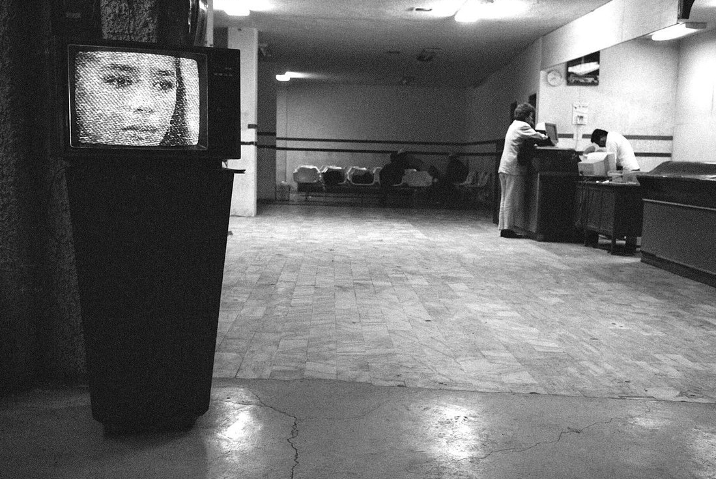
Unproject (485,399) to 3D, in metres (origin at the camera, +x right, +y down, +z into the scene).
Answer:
(0.47, 0.59, 2.67)

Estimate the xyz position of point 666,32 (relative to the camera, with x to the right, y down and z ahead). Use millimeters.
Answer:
(3360, -2247, 7932)

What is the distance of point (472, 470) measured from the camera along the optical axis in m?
2.05

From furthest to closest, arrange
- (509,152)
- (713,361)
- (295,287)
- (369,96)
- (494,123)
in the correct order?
(369,96) > (494,123) > (509,152) > (295,287) > (713,361)

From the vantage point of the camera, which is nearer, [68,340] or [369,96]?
[68,340]

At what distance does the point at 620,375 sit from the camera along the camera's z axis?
10.2 ft

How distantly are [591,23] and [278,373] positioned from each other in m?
7.82

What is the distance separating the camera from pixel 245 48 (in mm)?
10908

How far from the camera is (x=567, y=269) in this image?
20.3 ft

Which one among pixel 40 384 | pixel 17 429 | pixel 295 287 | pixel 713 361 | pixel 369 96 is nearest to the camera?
pixel 17 429

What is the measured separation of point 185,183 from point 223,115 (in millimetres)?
234

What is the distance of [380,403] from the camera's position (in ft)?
8.52

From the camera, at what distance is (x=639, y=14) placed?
805 centimetres

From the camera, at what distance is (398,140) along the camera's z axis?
18744mm

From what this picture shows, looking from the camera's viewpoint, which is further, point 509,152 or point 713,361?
point 509,152

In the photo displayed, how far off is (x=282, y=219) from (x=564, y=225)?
407cm

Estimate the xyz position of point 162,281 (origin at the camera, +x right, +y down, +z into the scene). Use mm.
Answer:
(-584, 125, 2152)

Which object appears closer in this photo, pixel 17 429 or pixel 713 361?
pixel 17 429

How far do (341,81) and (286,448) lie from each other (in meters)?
16.6

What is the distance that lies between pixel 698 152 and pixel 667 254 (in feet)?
17.0

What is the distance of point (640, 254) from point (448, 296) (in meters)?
3.15

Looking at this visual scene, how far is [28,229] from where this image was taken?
255 centimetres

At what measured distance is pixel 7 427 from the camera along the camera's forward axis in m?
2.29
